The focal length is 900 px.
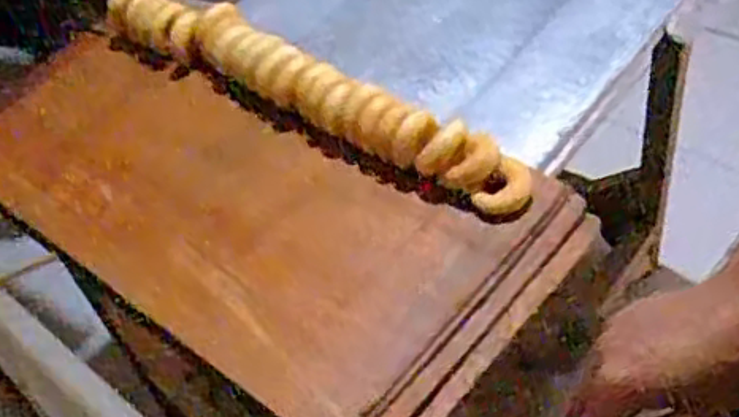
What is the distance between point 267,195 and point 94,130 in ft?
0.831

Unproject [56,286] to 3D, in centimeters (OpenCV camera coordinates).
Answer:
(-31.8, 7.9, 90.6)

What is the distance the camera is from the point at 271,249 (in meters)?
0.958

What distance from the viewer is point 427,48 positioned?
114.2cm

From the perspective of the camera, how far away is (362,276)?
36.37 inches

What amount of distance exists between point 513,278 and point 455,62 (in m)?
0.333

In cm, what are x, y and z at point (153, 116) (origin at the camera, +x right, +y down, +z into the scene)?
(-26.8, -11.4, 111.1)

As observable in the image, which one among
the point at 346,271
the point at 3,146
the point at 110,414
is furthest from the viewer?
the point at 3,146

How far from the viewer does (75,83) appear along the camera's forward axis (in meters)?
1.131

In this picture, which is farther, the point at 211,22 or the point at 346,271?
the point at 211,22

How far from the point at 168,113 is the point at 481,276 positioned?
0.454m

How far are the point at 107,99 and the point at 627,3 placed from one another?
660 millimetres

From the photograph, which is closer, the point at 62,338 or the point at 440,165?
the point at 62,338

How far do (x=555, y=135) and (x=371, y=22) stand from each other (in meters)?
0.282

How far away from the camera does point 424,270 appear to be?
0.917 meters

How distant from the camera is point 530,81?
109.9cm

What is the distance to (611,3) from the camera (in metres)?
1.127

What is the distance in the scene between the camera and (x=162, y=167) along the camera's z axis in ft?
3.455

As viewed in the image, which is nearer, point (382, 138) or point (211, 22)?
point (382, 138)

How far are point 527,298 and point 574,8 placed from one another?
0.438m

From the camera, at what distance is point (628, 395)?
859 millimetres

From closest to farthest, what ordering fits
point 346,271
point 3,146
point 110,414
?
1. point 110,414
2. point 346,271
3. point 3,146

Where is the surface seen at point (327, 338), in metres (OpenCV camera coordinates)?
(-0.041, 0.127, 0.876)
